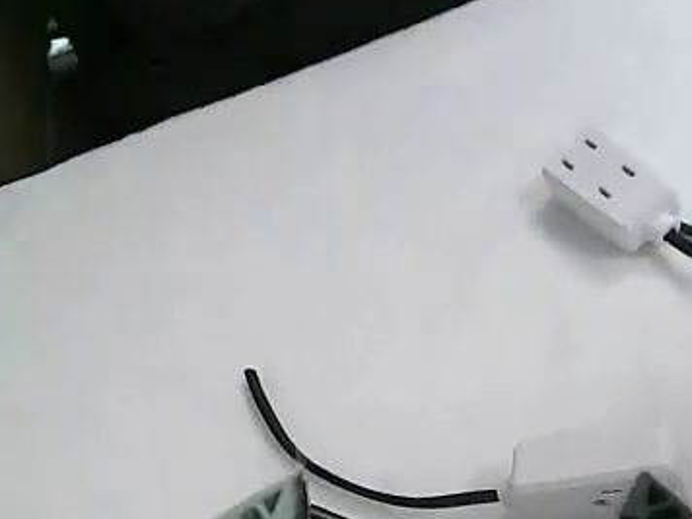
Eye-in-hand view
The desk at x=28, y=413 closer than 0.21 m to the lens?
no
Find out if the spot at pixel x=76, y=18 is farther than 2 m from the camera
no
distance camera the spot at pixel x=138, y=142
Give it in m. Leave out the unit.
0.493
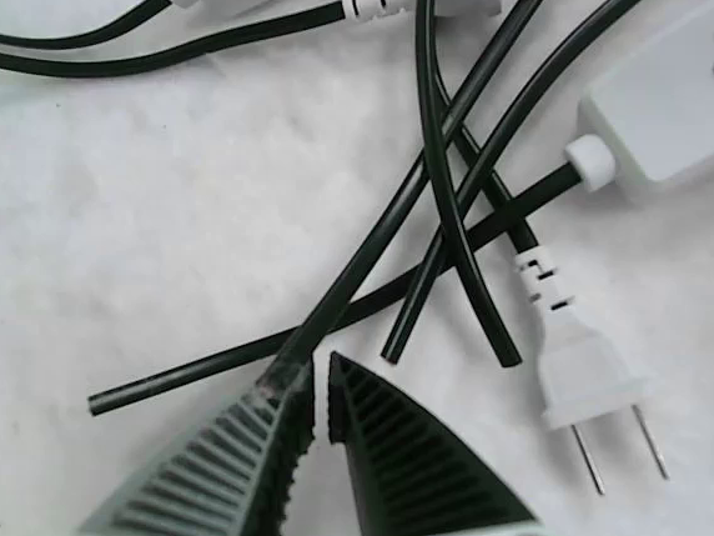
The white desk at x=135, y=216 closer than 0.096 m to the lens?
no
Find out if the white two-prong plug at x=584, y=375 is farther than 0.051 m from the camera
yes
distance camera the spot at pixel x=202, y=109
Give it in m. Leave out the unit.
0.164
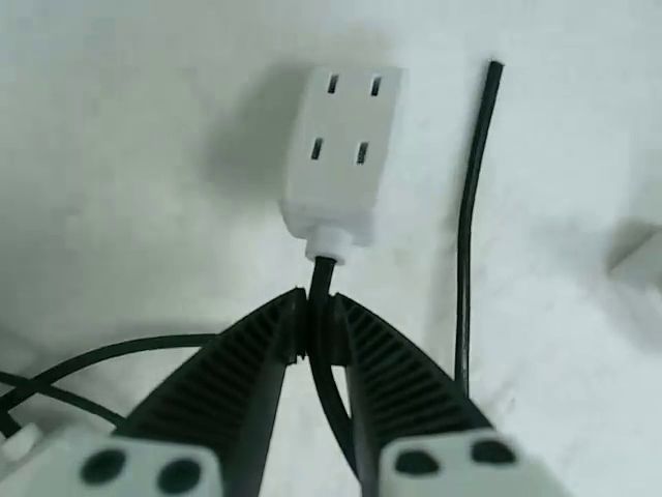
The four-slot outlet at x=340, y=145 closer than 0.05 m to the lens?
no
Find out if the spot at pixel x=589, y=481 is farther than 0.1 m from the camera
yes
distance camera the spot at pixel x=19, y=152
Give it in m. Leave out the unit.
0.143
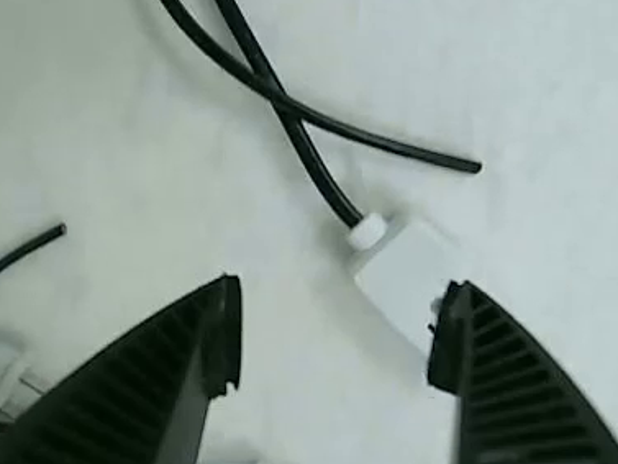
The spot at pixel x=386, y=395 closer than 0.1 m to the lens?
no
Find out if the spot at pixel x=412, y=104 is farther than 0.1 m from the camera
yes
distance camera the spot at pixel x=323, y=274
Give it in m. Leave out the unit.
0.220
